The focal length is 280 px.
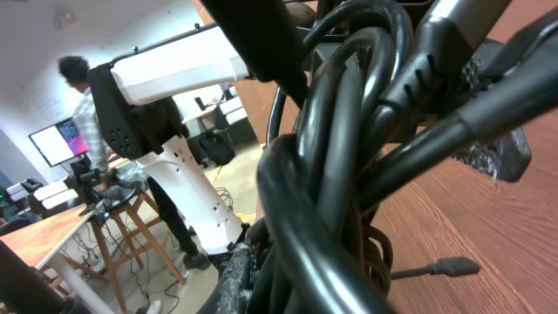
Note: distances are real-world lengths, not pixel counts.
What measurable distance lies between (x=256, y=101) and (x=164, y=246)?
5.976ft

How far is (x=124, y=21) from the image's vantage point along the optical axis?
10.965 ft

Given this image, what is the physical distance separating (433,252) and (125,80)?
545 millimetres

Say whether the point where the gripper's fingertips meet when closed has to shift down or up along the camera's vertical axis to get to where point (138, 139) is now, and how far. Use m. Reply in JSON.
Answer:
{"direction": "up", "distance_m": 0.055}

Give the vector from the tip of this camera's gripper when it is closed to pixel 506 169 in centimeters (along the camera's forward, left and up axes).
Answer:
(3.2, -10.4, 2.8)

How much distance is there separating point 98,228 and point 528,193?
80.44 inches

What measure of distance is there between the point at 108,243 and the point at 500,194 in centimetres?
249.0

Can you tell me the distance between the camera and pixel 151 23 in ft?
11.096

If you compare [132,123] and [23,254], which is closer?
[132,123]

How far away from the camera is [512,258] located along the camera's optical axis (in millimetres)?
428

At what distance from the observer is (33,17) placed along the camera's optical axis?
321.4 centimetres

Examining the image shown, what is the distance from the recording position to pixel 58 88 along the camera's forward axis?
11.421 ft

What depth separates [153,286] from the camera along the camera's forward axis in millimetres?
2006

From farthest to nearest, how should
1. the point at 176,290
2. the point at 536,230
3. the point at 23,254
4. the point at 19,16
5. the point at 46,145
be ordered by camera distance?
the point at 19,16 > the point at 46,145 > the point at 176,290 > the point at 23,254 > the point at 536,230

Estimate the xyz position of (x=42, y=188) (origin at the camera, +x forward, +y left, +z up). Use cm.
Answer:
(154.8, 129.3, -18.5)

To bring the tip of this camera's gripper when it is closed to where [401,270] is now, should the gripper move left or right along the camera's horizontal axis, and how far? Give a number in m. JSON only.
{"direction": "right", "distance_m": 0.213}

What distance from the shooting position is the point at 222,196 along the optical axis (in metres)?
2.835

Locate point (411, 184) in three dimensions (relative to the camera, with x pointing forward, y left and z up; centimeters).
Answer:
(67.0, -31.8, -6.9)

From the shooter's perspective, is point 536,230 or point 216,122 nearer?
point 536,230

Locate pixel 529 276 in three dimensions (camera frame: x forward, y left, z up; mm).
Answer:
(398, -357, -172)

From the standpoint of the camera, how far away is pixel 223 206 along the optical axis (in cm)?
46.0

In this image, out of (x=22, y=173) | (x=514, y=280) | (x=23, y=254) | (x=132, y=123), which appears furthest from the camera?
(x=22, y=173)

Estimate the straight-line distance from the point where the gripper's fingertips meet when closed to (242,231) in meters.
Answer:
0.401

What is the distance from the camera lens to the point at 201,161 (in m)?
3.587

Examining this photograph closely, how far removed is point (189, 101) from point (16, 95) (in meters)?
2.124

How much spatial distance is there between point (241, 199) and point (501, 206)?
225.1 centimetres

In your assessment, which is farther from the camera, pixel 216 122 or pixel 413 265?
pixel 216 122
